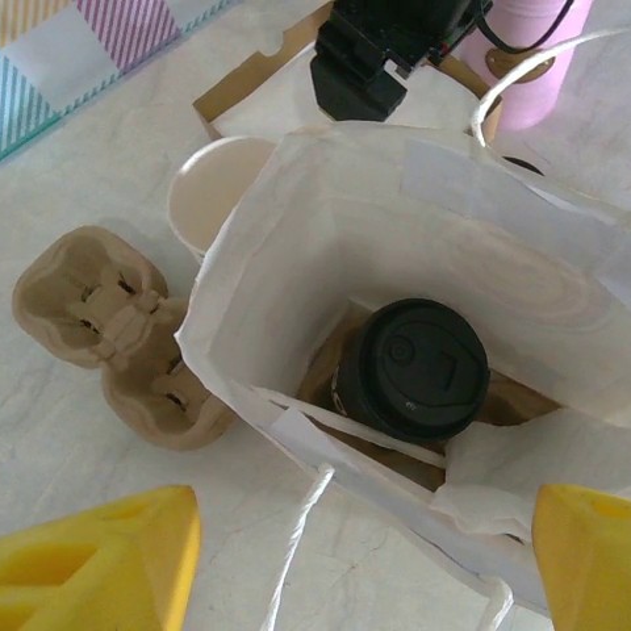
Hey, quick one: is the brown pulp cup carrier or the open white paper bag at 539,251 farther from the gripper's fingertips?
the brown pulp cup carrier
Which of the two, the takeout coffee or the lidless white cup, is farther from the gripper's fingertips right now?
the lidless white cup
